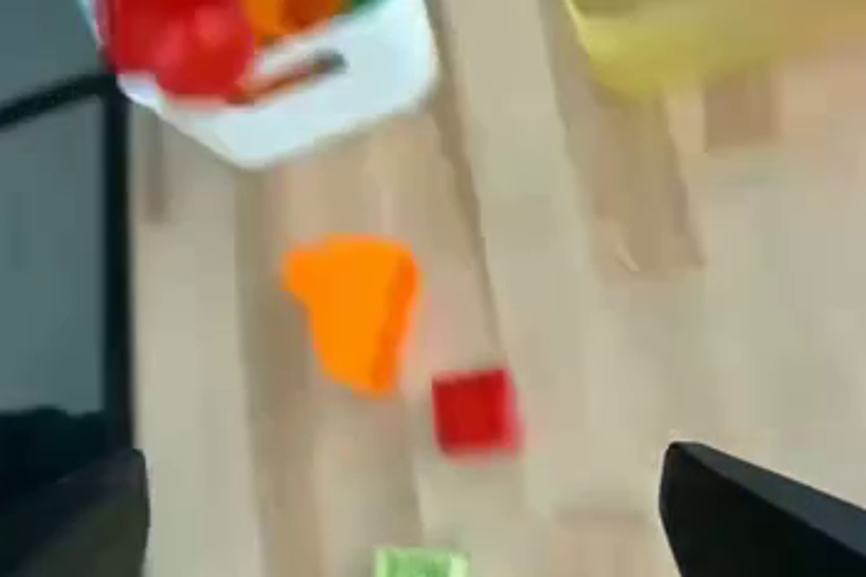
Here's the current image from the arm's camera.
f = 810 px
### The small red square brick near column 477, row 405: how wide?
1. 3.1 centimeters
2. 1.8 centimeters
1. 3.1 centimeters

### What depth would a depth sensor at the camera report for the orange wedge-shaped block near column 356, row 272?
1. 34.6 centimeters
2. 18.9 centimeters
1. 34.6 centimeters

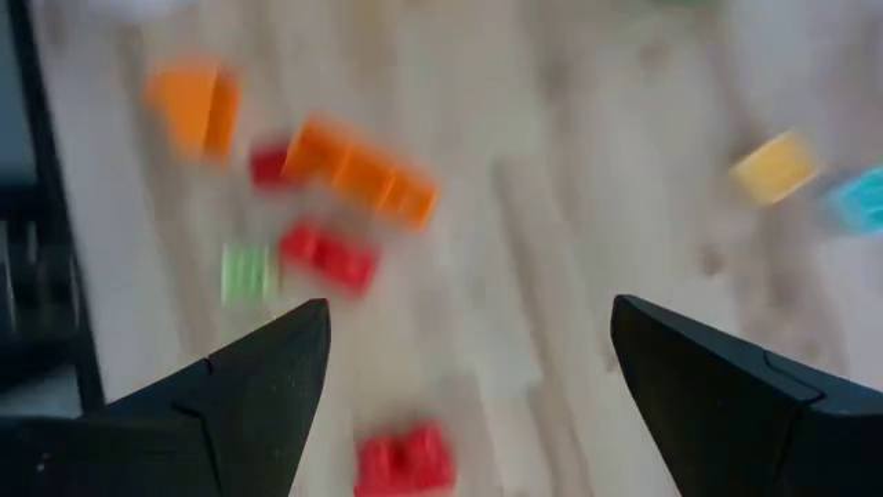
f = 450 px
### The orange long block near column 333, row 158: how wide?
1. 11.6 centimeters
2. 6.4 centimeters
3. 21.2 centimeters
4. 3.5 centimeters
4. 3.5 centimeters

### What depth would a depth sensor at the camera report for the green die near column 250, row 275?
1. 131.9 centimeters
2. 30.3 centimeters
3. 49.5 centimeters
4. 80.8 centimeters
2. 30.3 centimeters

